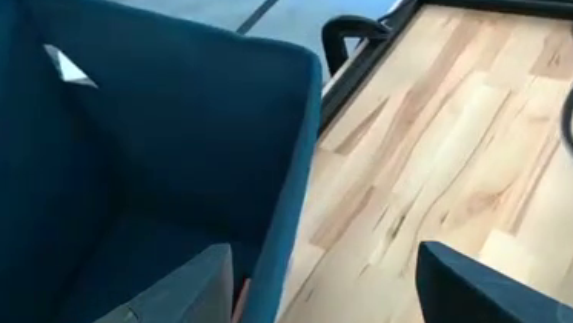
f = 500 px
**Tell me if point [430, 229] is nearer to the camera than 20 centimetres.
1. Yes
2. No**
2

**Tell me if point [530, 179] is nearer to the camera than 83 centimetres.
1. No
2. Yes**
2

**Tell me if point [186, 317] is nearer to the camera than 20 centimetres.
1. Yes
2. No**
1

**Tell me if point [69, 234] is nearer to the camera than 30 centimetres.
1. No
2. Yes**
1

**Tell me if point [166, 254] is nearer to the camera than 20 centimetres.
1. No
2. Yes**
1

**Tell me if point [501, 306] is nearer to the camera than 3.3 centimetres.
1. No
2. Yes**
1

